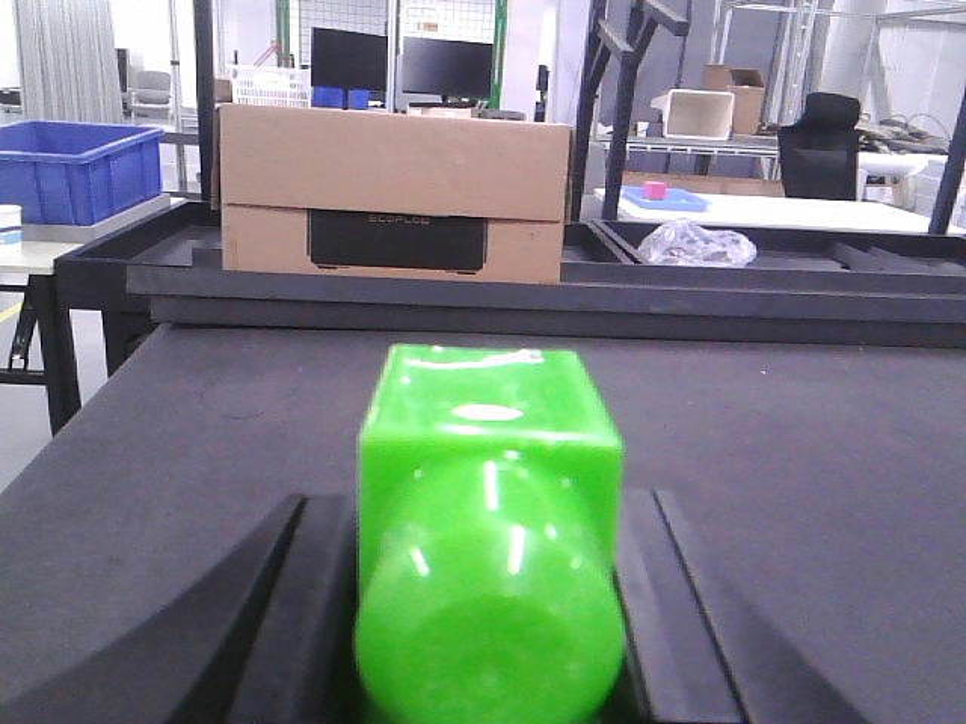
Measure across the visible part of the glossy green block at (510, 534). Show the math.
Actual size ≈ 3.1 cm
Edges: (359, 534), (615, 534)
Size in the image = 615 - 359 = 256 px
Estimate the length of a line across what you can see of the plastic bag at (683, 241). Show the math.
Actual size ≈ 25.5 cm
Edges: (644, 240), (754, 245)
Size in the image = √((754 - 644)² + (245 - 240)²) = 110 px
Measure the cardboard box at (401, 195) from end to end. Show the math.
Actual size ≈ 44.6 cm
Edges: (221, 186), (565, 205)
Size in the image = √((565 - 221)² + (205 - 186)²) = 345 px
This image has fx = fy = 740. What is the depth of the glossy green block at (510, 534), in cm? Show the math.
Depth = focal length · actual size / size in the image = 740 · 3.1 / 256 = 9.0 cm
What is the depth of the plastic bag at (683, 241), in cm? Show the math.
Depth = focal length · actual size / size in the image = 740 · 25.5 / 110 = 171.5 cm
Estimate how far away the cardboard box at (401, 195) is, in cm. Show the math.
Depth = focal length · actual size / size in the image = 740 · 44.6 / 345 = 95.7 cm
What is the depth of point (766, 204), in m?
2.496
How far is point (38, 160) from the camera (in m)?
1.441
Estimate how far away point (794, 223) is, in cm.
218.8
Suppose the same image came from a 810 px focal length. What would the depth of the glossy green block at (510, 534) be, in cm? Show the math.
Depth = focal length · actual size / size in the image = 810 · 3.1 / 256 = 9.8 cm
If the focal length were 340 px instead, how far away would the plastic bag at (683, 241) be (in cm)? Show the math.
Depth = focal length · actual size / size in the image = 340 · 25.5 / 110 = 78.8 cm
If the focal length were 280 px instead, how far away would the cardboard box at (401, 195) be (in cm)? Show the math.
Depth = focal length · actual size / size in the image = 280 · 44.6 / 345 = 36.2 cm
